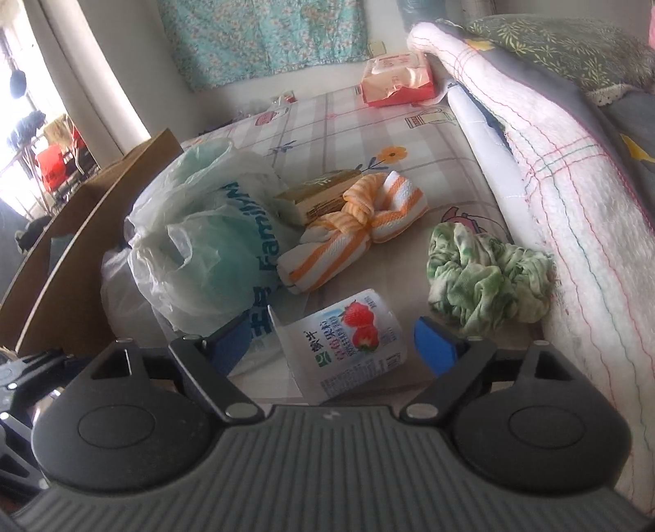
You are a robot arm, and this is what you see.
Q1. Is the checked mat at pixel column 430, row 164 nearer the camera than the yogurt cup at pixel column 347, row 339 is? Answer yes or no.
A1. No

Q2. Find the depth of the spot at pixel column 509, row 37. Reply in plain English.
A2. The estimated depth of the spot at pixel column 509, row 37 from the camera is 0.317 metres.

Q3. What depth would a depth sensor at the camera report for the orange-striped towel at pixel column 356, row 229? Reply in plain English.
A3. The camera sees the orange-striped towel at pixel column 356, row 229 at a depth of 0.233 metres.

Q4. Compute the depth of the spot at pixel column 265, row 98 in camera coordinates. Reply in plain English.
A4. From the viewpoint of this photo, the spot at pixel column 265, row 98 is 1.843 metres away.

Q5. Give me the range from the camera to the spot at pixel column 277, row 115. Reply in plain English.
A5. The z-distance from the camera to the spot at pixel column 277, row 115 is 0.587 metres.

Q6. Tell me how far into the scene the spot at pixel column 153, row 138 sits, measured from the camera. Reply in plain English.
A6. The range from the camera to the spot at pixel column 153, row 138 is 0.399 metres.

